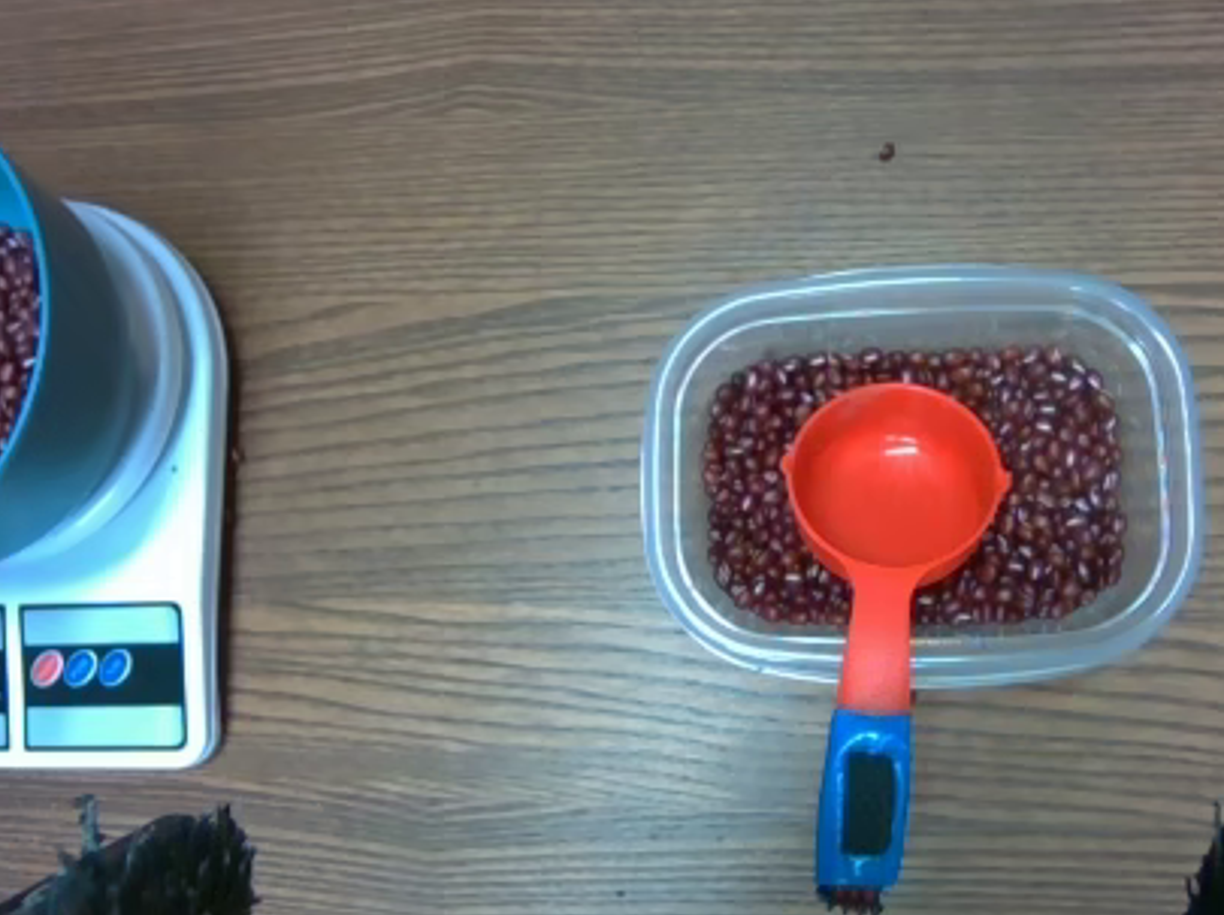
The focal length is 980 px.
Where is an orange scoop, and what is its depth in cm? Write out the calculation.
Location: (893, 466)
Edges: (793, 506), (947, 575)
Apparent size = √((947 - 793)² + (575 - 506)²) = 169 px
True size ≈ 5.3 cm
Depth = focal length × true size / apparent size = 980 × 5.3 / 169 = 30.7 cm
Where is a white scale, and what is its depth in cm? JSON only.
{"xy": [31, 665], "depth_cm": 37.1}
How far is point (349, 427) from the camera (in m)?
0.39
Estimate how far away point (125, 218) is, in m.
0.39
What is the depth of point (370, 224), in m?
0.40
